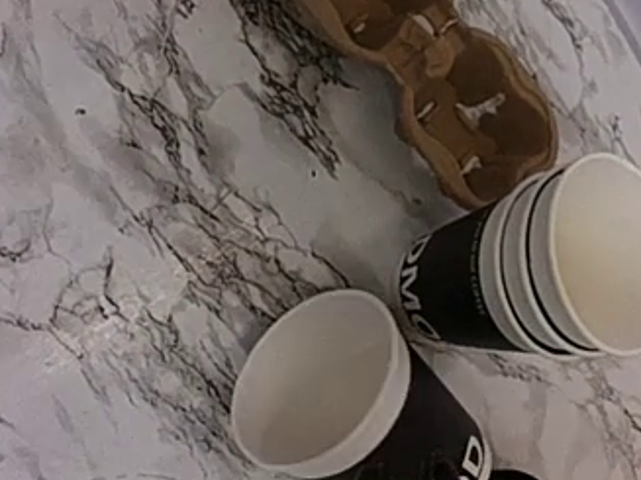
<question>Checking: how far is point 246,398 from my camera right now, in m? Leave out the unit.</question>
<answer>0.30</answer>
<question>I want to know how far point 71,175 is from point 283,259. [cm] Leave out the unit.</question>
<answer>12</answer>
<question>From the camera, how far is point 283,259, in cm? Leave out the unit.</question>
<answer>36</answer>
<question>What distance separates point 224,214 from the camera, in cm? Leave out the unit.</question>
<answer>35</answer>
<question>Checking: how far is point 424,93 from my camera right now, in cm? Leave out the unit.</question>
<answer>39</answer>
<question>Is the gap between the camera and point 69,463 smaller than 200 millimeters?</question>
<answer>No</answer>
